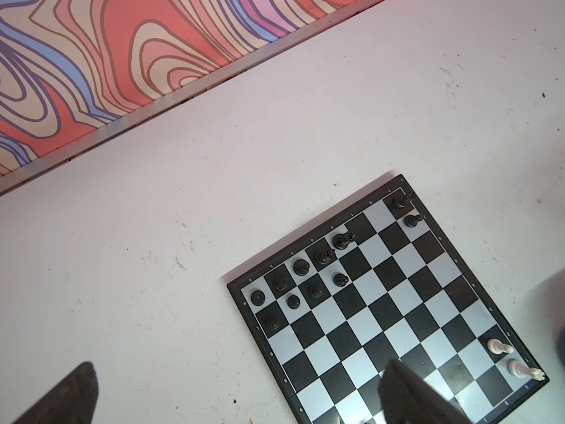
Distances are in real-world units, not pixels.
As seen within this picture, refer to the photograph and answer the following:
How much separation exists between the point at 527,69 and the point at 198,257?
0.58 meters

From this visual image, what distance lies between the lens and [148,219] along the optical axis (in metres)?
0.38

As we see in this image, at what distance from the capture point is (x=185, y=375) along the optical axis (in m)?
0.34

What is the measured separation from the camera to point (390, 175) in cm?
44.8

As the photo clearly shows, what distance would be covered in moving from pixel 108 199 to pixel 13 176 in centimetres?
16.2

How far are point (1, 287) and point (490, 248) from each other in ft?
2.17

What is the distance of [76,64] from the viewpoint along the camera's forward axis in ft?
1.05

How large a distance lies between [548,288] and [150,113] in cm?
60.5

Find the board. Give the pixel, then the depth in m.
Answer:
(378,312), 0.379 m

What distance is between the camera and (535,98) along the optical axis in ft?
1.70

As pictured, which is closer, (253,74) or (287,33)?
(253,74)

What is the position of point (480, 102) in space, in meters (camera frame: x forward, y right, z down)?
(0.502, 0.298, -0.158)

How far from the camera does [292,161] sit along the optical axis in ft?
1.41

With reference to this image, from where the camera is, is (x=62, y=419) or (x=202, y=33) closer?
(x=62, y=419)

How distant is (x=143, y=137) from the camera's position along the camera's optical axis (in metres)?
0.40

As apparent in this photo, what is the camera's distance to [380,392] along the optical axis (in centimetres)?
10.0

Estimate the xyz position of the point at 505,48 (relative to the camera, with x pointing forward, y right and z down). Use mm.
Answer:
(535, 353, -247)

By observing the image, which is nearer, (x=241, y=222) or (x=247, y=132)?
(x=241, y=222)
